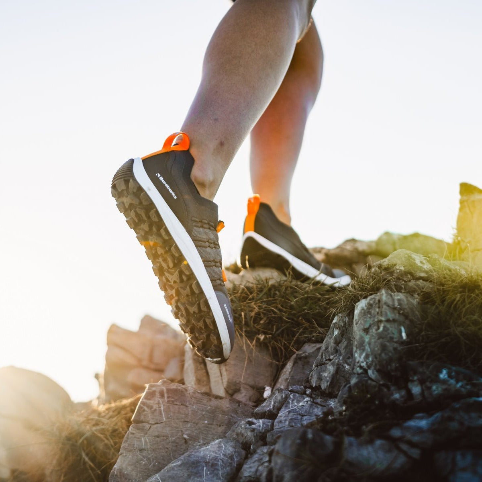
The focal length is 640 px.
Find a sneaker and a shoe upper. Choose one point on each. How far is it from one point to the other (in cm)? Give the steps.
Sneaker: pixel (179, 242), depth ≈ 73.0 cm
Shoe upper: pixel (192, 215), depth ≈ 74.7 cm
Offset in the image plane ≈ 3.4 cm
Depth offset = 74.7 − 73.0 = 1.7 cm
Straight-line distance = √(offset in the image plane² + depth offset²) = √(3.4² + 1.7²) = 3.8 cm
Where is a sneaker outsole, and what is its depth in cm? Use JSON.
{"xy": [168, 264], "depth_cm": 74.0}
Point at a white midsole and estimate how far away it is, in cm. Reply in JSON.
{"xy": [186, 251], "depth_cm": 73.2}
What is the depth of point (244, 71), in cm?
74.2
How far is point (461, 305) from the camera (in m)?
0.627
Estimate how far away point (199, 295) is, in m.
0.739
